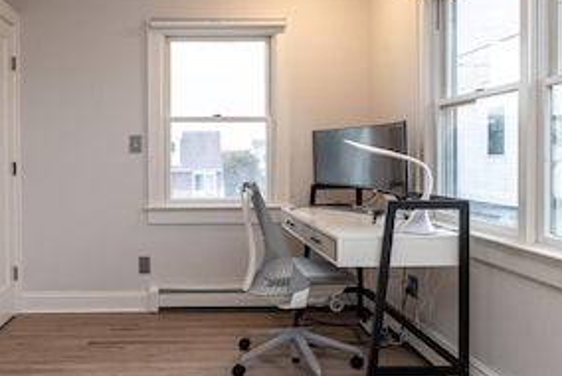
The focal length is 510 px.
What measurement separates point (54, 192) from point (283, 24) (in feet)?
6.69

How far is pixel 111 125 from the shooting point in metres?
3.50

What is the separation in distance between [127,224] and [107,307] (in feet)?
2.03

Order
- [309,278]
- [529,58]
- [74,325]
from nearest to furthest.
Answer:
1. [529,58]
2. [309,278]
3. [74,325]

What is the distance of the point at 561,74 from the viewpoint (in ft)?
6.92

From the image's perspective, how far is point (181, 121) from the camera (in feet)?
11.9

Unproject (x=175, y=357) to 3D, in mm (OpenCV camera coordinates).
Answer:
(-609, 935, 2778)

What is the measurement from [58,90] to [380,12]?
7.58 feet

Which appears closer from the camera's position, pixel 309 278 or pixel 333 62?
pixel 309 278

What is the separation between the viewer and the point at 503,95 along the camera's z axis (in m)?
2.53

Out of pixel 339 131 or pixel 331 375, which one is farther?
pixel 339 131

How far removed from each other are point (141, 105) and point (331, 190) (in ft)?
4.98

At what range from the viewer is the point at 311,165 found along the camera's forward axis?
3.79 metres

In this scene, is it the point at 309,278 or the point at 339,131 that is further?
the point at 339,131

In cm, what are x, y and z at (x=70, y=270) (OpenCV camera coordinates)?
(-155, 60, 349)

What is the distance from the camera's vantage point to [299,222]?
2978mm

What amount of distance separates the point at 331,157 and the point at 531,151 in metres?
1.29

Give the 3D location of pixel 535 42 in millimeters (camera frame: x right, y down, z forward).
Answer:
(953, -572, 2194)

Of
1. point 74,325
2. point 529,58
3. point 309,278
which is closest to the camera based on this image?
point 529,58

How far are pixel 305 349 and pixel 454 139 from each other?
1.39m

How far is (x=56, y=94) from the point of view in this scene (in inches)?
134

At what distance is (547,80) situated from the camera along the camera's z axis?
2158 mm

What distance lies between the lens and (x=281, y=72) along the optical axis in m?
3.67
